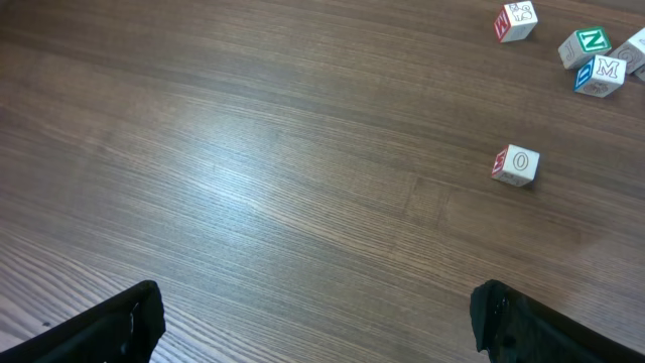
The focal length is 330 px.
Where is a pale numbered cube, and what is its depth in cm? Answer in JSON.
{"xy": [601, 74], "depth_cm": 35.3}
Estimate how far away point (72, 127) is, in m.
0.408
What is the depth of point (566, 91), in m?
0.383
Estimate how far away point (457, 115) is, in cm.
38.2
